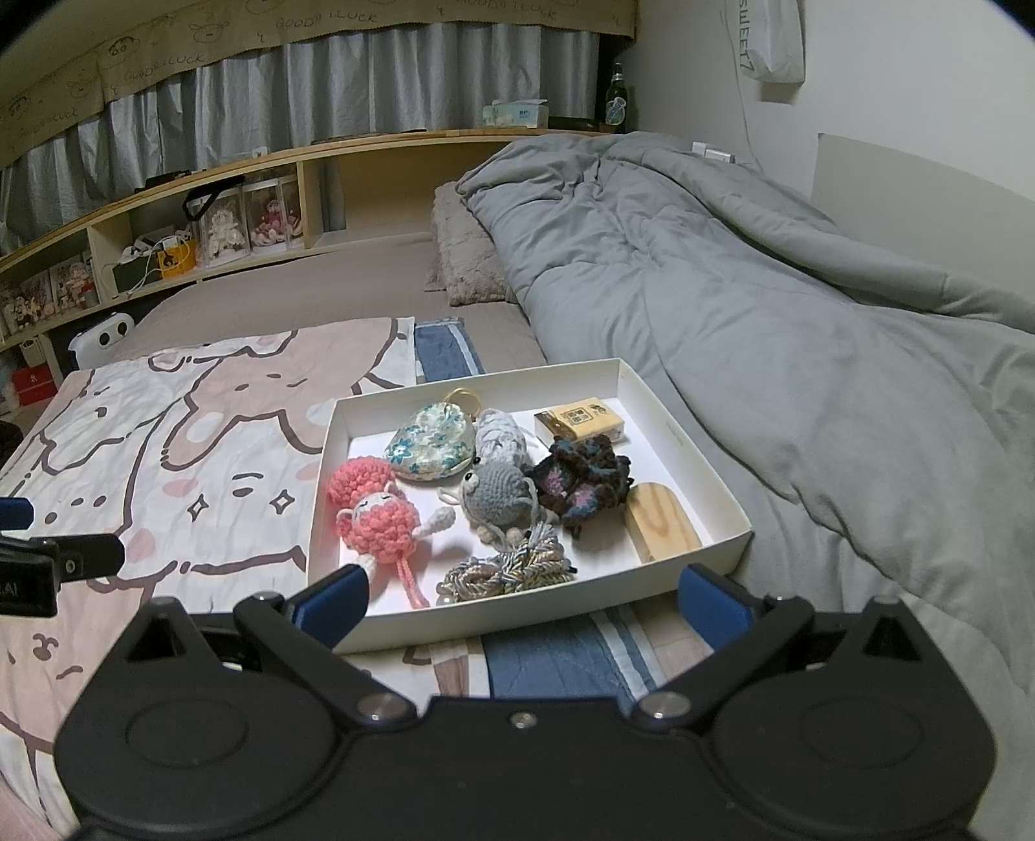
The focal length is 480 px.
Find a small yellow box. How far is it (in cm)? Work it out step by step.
Position in the image: (586, 418)
Opposite edges: (533, 423), (622, 419)
Apparent size = √((622 − 533)² + (423 − 419)²) = 89 px
Physical size ≈ 8.7 cm
Depth = focal length × physical size / apparent size = 480 × 8.7 / 89 = 46.9 cm
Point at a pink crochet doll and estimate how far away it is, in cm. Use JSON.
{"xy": [382, 515], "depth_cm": 33.5}
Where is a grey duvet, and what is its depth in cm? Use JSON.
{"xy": [744, 311], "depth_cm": 44.4}
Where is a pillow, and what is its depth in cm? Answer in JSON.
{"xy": [463, 259], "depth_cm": 88.6}
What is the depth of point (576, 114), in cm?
131.4
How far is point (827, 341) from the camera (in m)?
0.391
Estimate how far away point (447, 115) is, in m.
1.224
